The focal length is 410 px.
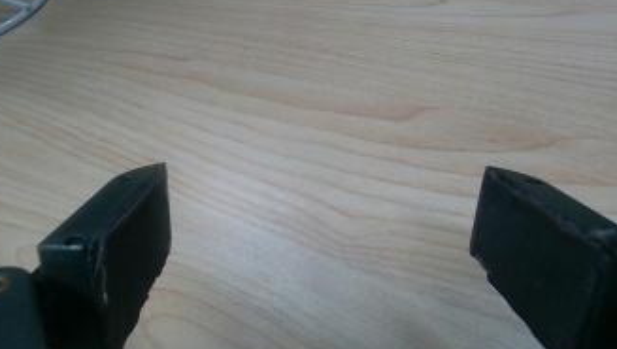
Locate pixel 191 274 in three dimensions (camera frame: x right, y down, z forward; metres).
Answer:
(-0.040, 0.034, 0.138)

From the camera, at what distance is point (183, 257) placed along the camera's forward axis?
0.143 m

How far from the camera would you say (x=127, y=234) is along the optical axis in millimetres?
71

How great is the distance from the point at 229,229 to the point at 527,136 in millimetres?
121

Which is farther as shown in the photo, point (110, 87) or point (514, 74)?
point (110, 87)

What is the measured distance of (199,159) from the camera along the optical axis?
0.175 m

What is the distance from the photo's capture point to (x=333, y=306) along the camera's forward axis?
0.127m

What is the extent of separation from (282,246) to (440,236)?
5.3 cm

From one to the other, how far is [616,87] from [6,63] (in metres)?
0.332

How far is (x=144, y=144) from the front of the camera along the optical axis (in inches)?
7.26

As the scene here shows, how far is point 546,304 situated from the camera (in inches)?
3.04

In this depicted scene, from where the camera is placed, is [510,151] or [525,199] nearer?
[525,199]

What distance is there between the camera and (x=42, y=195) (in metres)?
0.169

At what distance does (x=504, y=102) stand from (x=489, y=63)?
0.096 ft

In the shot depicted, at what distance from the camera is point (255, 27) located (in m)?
0.245

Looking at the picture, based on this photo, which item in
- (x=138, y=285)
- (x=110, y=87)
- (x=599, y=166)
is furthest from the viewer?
(x=110, y=87)

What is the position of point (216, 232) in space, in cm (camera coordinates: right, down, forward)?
(-3.4, 2.1, 14.9)

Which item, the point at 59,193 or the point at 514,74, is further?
the point at 514,74

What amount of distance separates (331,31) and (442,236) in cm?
14.1

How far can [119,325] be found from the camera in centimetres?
6.9

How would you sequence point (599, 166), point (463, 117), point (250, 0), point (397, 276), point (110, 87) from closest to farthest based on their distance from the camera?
1. point (397, 276)
2. point (599, 166)
3. point (463, 117)
4. point (110, 87)
5. point (250, 0)

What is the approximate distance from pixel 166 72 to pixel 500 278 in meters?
0.194

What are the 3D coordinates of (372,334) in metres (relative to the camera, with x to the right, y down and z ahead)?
(0.018, 0.047, 0.121)
